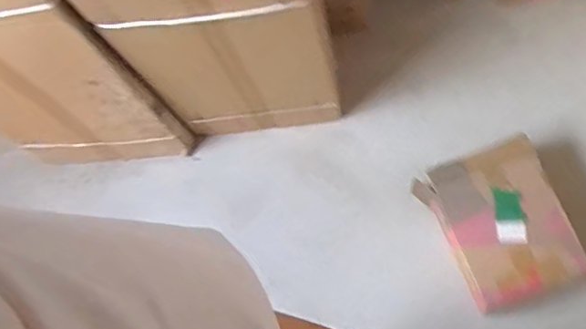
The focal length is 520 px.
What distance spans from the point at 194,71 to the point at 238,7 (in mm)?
341

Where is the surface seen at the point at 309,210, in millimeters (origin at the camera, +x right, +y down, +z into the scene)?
(63, 147, 1665)

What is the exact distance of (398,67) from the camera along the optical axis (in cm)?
185.5

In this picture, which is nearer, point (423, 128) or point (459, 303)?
point (459, 303)

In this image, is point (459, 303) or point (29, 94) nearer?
point (459, 303)

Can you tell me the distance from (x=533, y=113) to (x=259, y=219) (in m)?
0.943

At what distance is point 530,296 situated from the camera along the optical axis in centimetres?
131.3

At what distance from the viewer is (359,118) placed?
68.57 inches

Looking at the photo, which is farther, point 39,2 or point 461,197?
point 461,197

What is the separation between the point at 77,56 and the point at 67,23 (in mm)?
131

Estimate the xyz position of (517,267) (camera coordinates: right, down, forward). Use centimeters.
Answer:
(61.2, 28.0, 133.4)

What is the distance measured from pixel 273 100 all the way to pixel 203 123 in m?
0.238

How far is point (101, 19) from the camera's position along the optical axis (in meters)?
1.200

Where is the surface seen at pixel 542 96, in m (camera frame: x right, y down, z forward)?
(0.818, -0.224, 1.588)

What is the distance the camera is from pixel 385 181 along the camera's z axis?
1595mm

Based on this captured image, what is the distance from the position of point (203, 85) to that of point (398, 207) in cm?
67.4

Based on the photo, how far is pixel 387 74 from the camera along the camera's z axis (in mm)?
1868

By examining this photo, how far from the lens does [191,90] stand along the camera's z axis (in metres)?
1.553

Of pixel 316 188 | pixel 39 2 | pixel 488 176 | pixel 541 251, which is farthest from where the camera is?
pixel 316 188

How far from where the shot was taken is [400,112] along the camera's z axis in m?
1.653

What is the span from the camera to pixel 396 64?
1856 mm

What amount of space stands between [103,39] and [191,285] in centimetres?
117.8

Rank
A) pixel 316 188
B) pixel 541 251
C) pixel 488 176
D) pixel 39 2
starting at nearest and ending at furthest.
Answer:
pixel 39 2 < pixel 541 251 < pixel 488 176 < pixel 316 188
